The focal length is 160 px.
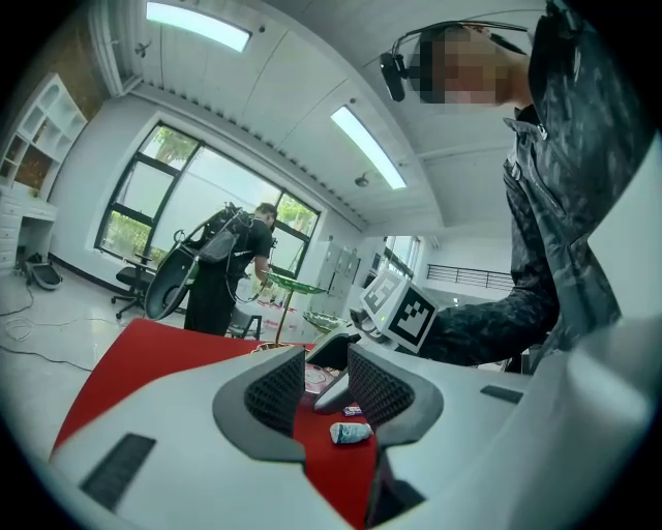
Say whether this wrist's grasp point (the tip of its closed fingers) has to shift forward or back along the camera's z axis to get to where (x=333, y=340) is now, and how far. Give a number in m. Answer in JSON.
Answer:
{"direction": "forward", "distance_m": 0.116}

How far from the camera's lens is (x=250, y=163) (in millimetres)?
2241

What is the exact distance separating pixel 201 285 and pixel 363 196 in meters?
2.917

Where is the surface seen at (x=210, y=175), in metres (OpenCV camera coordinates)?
(-2.007, -1.530, 2.033)

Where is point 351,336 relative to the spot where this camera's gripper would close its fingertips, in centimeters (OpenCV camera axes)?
(2.3, 5.0, 10.5)

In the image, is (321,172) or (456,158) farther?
(321,172)

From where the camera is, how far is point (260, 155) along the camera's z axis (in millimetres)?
2142

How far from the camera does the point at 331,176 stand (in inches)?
101.77

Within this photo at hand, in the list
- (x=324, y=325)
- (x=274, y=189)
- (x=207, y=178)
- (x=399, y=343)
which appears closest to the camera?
(x=399, y=343)

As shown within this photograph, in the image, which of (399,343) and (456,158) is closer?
(399,343)

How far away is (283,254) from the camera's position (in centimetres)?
307.7

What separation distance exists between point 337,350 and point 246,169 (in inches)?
126.53

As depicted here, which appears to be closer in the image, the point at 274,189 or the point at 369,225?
the point at 274,189

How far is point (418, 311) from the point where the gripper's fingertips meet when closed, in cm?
10.3

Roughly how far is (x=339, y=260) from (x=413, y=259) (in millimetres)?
2670

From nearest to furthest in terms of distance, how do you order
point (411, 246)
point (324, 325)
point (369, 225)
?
point (324, 325) < point (369, 225) < point (411, 246)

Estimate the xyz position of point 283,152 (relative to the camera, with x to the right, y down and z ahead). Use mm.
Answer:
(-774, -1923, 2248)

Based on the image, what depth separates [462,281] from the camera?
11.865 feet

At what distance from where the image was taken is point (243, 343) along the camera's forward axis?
485 millimetres

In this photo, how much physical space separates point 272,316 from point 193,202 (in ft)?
7.553

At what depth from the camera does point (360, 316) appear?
0.666 feet

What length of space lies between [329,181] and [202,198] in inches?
88.65

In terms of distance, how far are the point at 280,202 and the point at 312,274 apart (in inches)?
61.30

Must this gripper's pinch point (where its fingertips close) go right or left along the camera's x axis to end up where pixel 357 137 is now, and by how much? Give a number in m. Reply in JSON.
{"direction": "right", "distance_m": 0.271}

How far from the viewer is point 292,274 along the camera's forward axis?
3.214 m

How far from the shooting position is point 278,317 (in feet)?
8.384

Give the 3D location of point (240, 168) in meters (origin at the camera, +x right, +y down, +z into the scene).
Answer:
(-1.601, -1.762, 2.313)
